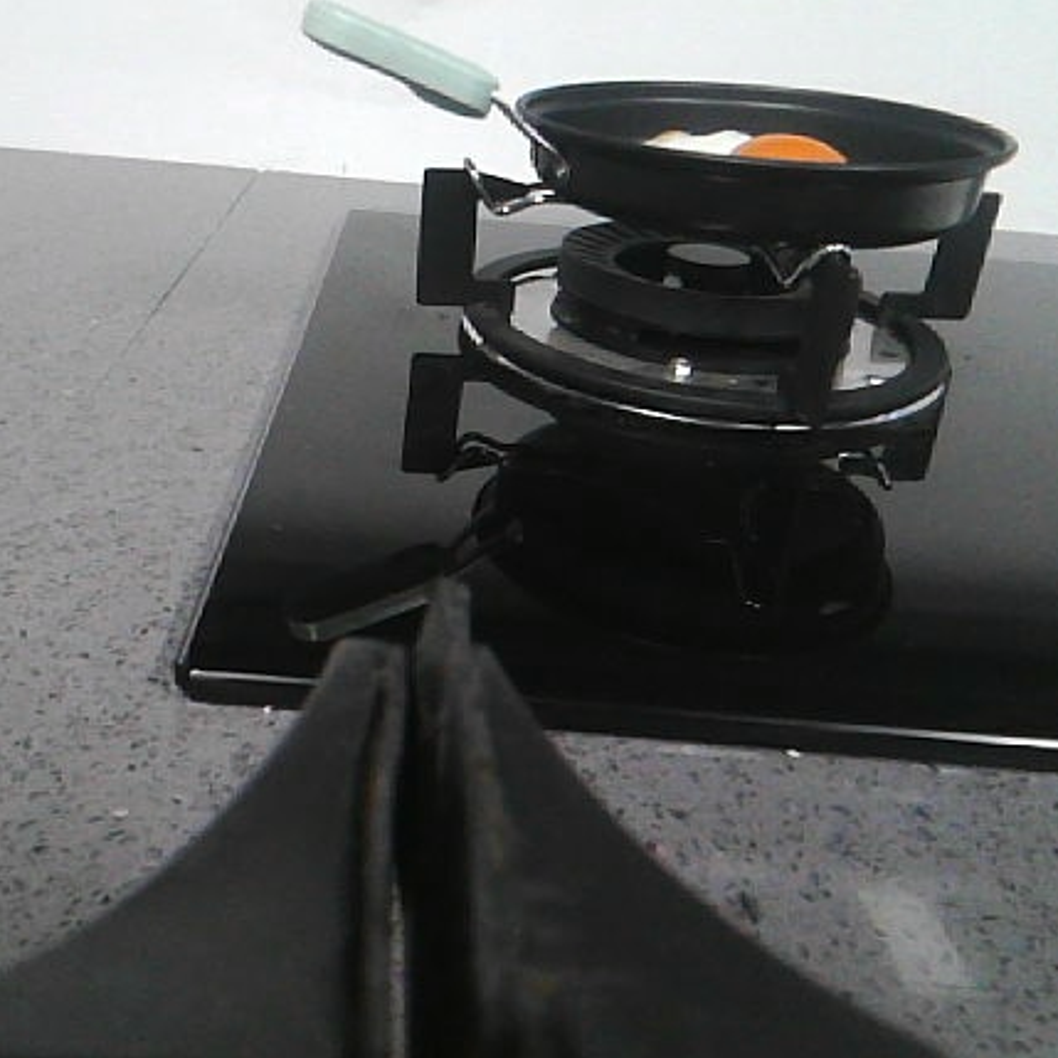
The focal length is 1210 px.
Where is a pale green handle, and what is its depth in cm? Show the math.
Position in the image: (351, 33)
Opposite edges: (306, 12), (493, 97)
Size in the image = √((493 − 306)² + (97 − 12)²) = 205 px
Physical size ≈ 6.2 cm
Distance from the camera = focal length × physical size / size in the image = 1210 × 6.2 / 205 = 36.6 cm
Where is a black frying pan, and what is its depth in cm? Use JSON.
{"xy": [908, 181], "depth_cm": 35.2}
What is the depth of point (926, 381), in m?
0.426
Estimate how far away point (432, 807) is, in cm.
9.6
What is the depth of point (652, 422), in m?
0.385
